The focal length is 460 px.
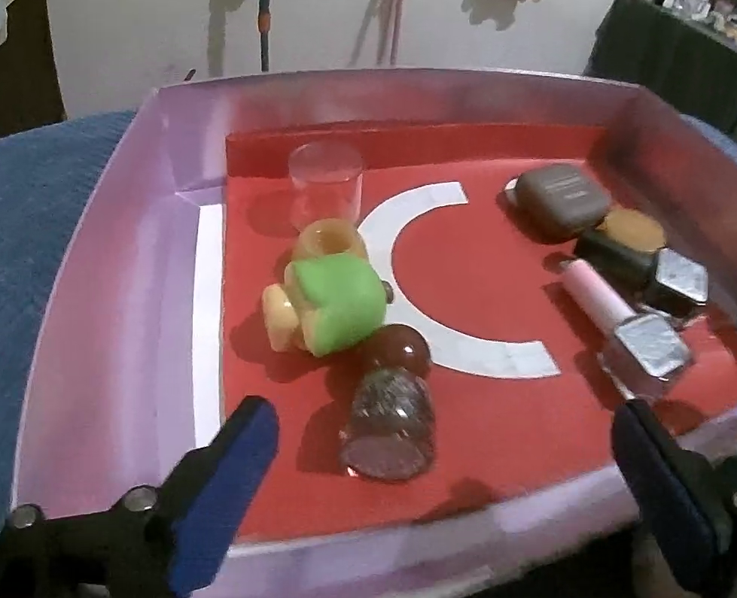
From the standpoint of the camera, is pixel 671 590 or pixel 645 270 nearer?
pixel 671 590

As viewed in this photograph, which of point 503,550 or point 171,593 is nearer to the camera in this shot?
point 171,593

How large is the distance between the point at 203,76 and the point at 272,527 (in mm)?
1418

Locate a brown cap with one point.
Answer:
[388,422]

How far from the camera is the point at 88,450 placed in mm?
110

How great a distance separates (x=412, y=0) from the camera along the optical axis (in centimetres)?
116.7

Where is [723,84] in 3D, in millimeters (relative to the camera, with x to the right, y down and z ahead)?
(916, -571, 864)

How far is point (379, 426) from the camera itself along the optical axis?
13.3 cm

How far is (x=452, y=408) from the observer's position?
171 mm

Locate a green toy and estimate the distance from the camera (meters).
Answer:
(332,313), 0.164 meters

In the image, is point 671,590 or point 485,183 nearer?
point 671,590

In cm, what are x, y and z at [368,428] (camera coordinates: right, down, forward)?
(-0.1, 3.8, 13.3)

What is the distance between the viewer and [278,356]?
184mm

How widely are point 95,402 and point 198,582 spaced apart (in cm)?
7.7

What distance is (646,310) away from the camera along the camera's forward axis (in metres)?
0.194

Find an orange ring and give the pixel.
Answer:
[332, 243]

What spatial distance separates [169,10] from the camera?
1060 mm

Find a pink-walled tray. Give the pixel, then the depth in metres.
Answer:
[98, 279], 0.142 metres

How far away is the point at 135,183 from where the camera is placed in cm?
18.4

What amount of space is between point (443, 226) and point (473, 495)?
0.476 ft

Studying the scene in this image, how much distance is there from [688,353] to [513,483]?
0.313 ft

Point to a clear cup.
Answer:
(324,181)
